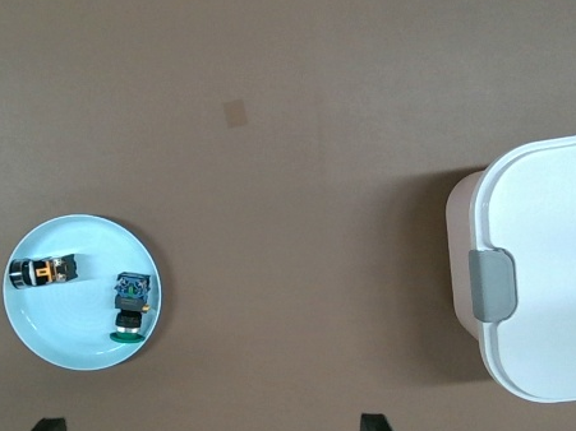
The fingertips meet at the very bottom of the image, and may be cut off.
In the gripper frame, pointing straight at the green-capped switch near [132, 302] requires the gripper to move down.
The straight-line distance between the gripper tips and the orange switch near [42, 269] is 44.6 centimetres.
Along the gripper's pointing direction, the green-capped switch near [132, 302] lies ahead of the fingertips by 39.8 centimetres.
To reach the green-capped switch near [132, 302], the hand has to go left.
